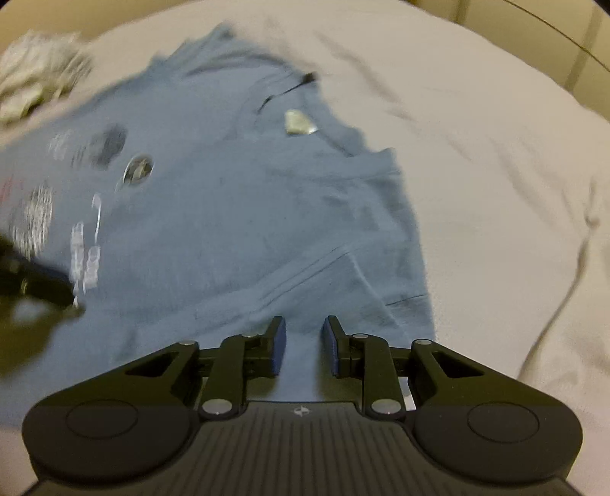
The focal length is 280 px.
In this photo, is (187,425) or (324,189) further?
(324,189)

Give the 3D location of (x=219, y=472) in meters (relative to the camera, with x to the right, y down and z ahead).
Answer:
(-0.013, 0.036, 0.035)

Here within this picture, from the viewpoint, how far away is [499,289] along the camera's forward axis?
14.6 centimetres

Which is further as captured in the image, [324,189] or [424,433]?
[324,189]

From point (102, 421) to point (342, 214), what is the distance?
15.1cm

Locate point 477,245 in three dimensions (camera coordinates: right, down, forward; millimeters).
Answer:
(116, -7, 157)

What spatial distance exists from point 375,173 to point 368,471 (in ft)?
0.558

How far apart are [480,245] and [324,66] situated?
0.837 feet

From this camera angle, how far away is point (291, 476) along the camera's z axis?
36mm

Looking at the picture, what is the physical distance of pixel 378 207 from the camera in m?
0.164

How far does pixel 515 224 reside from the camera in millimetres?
161

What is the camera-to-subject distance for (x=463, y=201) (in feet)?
0.563

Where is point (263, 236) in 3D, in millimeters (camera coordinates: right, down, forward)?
(-21, -11, 157)

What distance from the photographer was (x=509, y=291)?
0.145 m

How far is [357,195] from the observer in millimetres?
169

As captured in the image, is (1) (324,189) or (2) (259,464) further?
(1) (324,189)

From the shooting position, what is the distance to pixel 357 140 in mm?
195

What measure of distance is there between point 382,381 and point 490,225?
0.157 m

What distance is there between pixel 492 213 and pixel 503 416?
0.168 metres

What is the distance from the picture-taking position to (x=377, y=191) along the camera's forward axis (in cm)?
16.9
